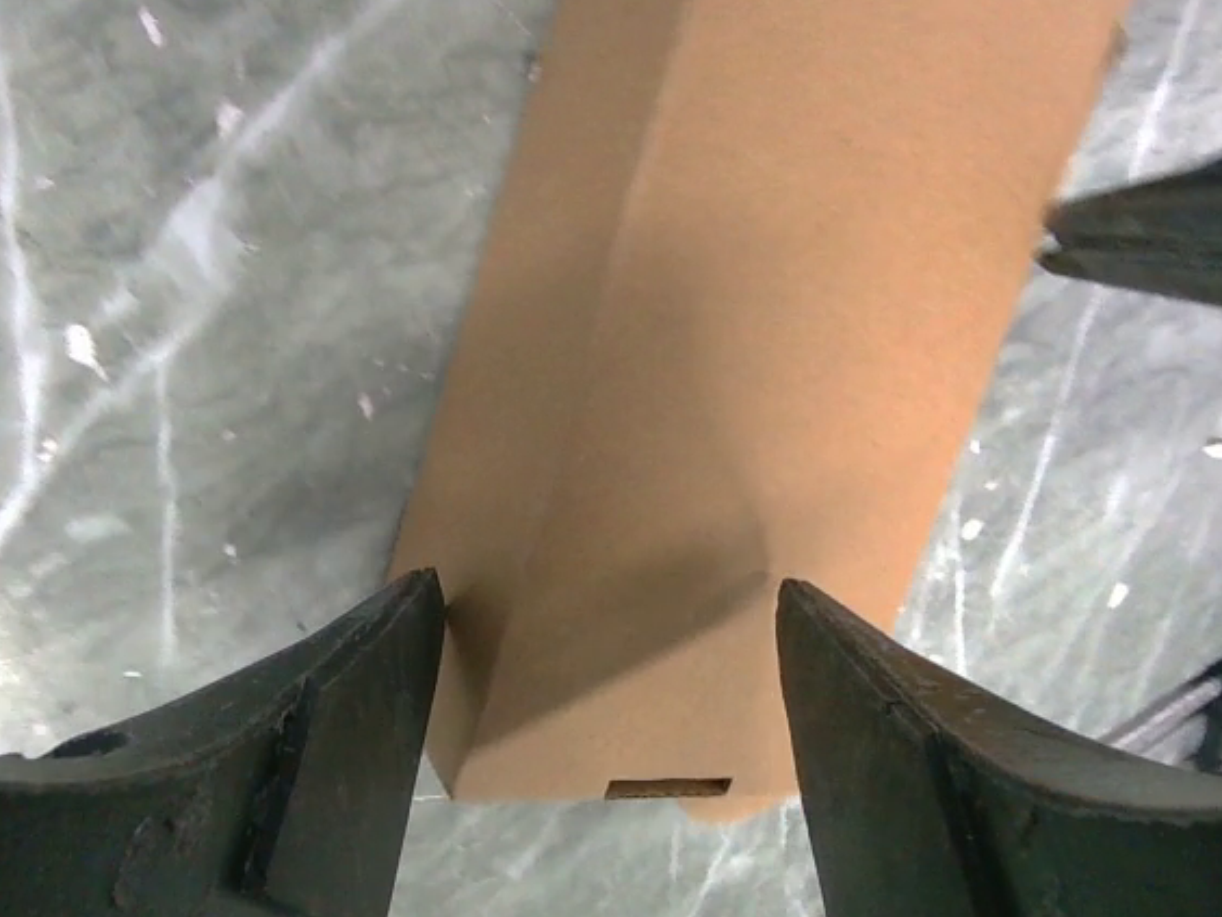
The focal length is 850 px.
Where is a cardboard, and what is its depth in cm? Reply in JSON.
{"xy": [783, 174], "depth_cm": 13.6}
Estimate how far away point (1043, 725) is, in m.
0.08
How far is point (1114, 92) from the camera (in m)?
0.24
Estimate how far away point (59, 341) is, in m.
0.14
